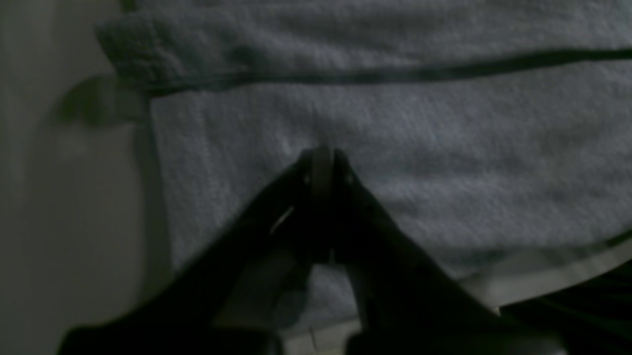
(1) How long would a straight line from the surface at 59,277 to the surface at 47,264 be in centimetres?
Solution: 0.8
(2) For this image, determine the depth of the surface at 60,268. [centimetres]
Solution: 10.9
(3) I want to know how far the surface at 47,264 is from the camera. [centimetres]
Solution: 10.9
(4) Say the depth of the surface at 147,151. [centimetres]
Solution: 11.1
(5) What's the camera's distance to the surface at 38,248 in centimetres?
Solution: 10.9
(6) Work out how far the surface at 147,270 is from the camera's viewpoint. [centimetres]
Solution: 11.1
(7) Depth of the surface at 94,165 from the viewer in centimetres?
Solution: 11.1
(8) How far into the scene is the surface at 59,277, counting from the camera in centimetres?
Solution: 10.9
